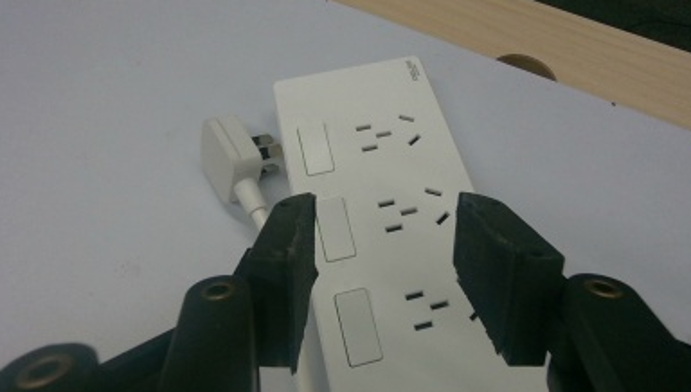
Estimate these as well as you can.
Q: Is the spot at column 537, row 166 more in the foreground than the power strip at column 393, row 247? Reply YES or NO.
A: NO.
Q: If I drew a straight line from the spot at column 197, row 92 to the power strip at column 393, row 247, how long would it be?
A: Approx. 6.3 inches.
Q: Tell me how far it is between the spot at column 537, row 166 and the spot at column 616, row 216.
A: Approx. 1.9 inches.
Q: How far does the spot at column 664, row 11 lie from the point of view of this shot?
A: Approx. 45.0 inches.
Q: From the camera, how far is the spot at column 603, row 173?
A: Approx. 8.5 inches.
